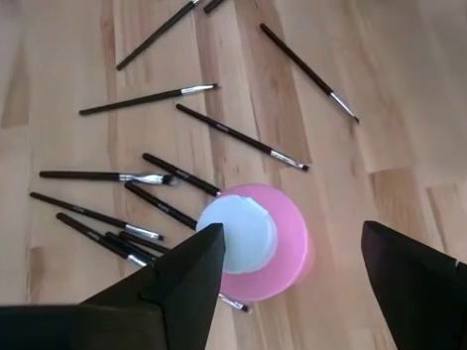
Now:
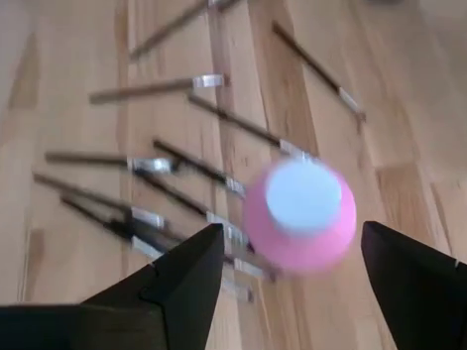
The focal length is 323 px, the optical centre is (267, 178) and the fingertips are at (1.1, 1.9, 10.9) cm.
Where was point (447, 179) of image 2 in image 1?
[444, 183]
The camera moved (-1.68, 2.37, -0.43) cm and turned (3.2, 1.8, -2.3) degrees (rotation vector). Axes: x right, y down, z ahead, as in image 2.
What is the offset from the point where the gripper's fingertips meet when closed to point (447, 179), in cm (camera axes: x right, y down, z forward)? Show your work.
Match in image 1: (444, 183)
Lens distortion: small
Without the rotation = (444, 183) rotated by (-3.2, -1.8, 2.3) degrees = (431, 208)
Disparity in y = 208 - 179 = 29 px
Pixels from centre = 208 - 178 = 30 px
Depth = (focal length · move down - pixels from centre · move ahead) / disparity = (323 · 2.37 - 30 · (-0.43)) / 29 = (765.51 - (-12.9)) / 29 = 778.41 / 29 = 26.8 cm
Right of the camera = (x - centre x) · depth / focal length = (447 - 267) · 26.8 / 323 = 14.9 cm
Down from the camera = (y - centre y) · depth / focal length = (179 - 178) · 26.8 / 323 = 0.1 cm
Offset = (right, down, depth) - fingertips = (14.9, 0.1, 26.8) - (1.1, 1.9, 10.9) = (13.8, -1.8, 15.9) cm
Between the fingers? no
